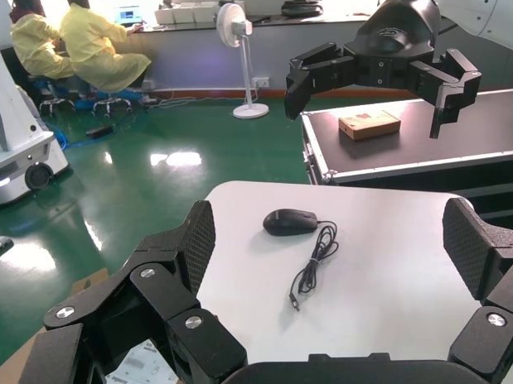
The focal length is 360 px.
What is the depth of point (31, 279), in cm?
175.7
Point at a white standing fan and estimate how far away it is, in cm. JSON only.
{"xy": [239, 39], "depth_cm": 292.5}
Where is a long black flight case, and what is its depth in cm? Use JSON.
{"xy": [467, 146], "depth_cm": 150.7}
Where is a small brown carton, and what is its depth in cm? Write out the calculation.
Location: (369, 124)
Edge pixels: (340, 130), (398, 118)
Span in the image = √((398 − 340)² + (130 − 118)²) = 59 px
Physical span ≈ 27.1 cm
Distance from the camera = focal length × physical span / span in the image = 360 × 27.1 / 59 = 165.4 cm
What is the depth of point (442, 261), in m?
0.630
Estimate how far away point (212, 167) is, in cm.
264.2
